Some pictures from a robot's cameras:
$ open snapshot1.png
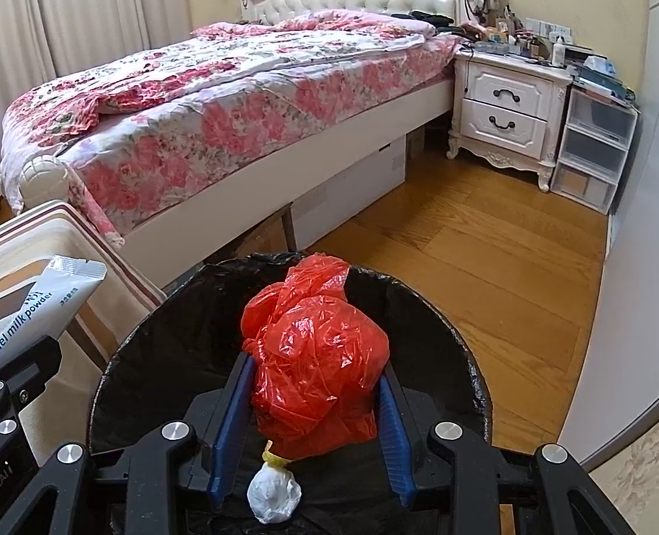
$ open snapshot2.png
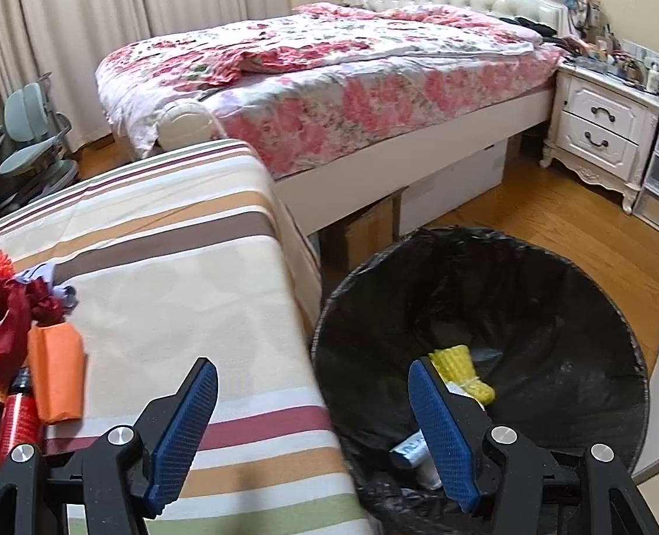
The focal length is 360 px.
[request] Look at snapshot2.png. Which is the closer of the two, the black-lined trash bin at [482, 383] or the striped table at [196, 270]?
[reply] striped table
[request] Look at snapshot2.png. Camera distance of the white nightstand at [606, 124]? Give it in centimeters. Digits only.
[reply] 113.9
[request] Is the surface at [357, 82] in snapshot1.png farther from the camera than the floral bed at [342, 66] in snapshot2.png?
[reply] Yes.
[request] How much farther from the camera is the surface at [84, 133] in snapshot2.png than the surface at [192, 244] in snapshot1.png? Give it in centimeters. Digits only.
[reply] 139.6
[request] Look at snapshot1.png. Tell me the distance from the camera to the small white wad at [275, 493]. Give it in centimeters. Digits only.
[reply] 25.5
